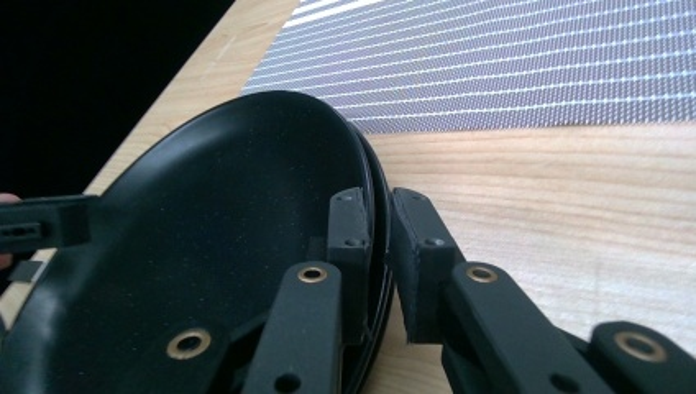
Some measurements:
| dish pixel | (214,183) |
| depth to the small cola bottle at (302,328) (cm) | Small cola bottle not found |
